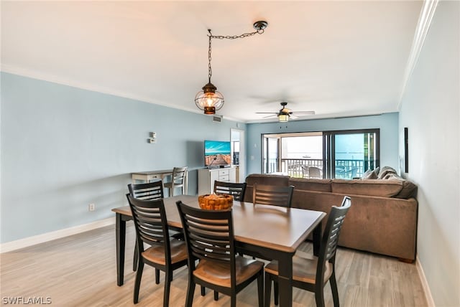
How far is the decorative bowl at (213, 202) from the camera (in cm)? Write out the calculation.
Endpoints: (198, 201), (232, 203)
Actual span: about 28.1 cm
Apparent span = sqrt((232 - 198)^2 + (203 - 201)^2) = 34 px
Focal length: about 240 px
Distance from the camera = focal length * actual span / apparent span = 240 * 28.1 / 34 = 198.4 cm
